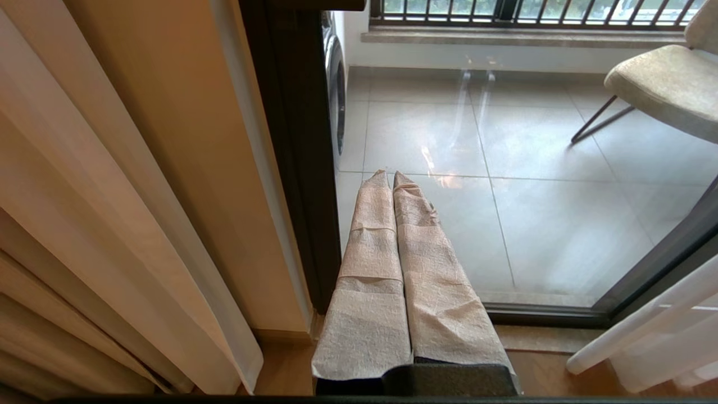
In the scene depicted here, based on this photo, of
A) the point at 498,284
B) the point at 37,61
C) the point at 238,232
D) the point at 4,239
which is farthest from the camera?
the point at 498,284

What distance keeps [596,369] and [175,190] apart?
1365 mm

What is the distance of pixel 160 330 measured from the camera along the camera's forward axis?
74.8 cm

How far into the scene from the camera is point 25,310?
708 millimetres

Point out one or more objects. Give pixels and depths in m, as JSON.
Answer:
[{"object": "beige drapes", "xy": [83, 223], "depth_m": 0.525}]

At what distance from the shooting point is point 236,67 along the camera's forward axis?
513 millimetres

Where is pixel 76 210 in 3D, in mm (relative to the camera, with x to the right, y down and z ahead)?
(-391, 12, 507)

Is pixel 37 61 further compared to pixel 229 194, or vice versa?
pixel 229 194

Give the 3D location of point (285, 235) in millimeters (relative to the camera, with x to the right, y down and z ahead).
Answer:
(-164, 77, 828)

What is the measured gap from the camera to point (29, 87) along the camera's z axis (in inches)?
14.90

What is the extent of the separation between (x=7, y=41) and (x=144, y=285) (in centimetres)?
42.9

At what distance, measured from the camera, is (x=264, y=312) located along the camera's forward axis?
1068 mm

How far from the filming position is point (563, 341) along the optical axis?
125.7 centimetres

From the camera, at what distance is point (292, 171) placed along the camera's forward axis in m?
0.746

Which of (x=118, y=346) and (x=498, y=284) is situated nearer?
(x=118, y=346)

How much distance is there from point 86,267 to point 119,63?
31.4cm

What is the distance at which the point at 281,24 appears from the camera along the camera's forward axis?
51.7cm

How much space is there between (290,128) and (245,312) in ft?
2.112
